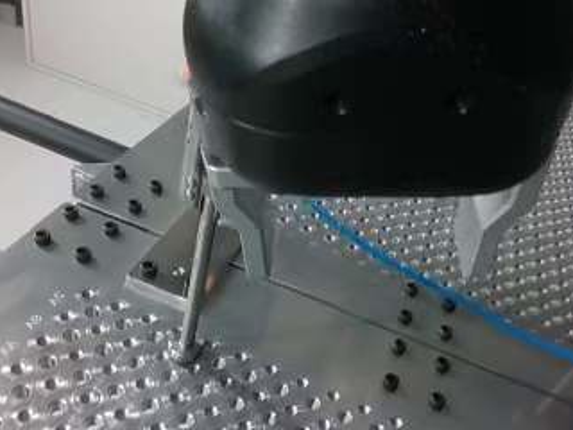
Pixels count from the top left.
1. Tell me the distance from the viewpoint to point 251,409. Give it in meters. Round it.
Around 0.30 meters.
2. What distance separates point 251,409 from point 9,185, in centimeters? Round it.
About 134 centimeters apart.
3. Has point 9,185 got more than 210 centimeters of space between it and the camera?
No.
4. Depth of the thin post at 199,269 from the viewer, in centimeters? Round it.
Around 28 centimeters.
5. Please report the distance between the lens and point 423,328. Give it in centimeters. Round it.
Point 423,328 sits about 38 centimeters away.
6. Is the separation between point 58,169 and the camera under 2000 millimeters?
Yes.
